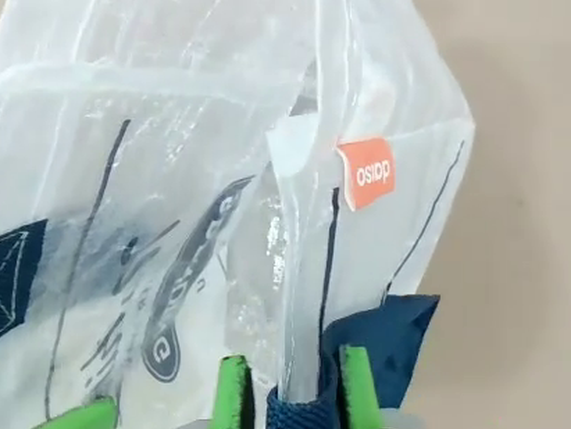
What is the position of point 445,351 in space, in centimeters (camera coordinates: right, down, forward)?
(12.7, 10.5, 37.3)

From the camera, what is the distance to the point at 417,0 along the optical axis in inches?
12.68

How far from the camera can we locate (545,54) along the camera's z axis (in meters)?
0.309

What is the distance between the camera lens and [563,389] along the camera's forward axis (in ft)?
1.162

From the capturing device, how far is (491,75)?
0.322 metres

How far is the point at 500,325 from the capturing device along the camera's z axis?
0.357 m

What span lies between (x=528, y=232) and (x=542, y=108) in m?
0.089

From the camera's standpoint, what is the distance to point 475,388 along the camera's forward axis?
372 mm

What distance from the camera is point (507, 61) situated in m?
0.317

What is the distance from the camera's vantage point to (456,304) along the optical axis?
0.363 meters

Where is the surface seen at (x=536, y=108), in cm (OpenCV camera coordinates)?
(17.5, -7.7, 31.9)

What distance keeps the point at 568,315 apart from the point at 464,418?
12.1 centimetres

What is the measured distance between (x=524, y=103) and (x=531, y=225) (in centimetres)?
8.7

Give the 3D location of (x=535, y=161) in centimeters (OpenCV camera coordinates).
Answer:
(17.6, -4.1, 32.7)

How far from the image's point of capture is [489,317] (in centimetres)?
35.8

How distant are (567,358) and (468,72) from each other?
231 mm
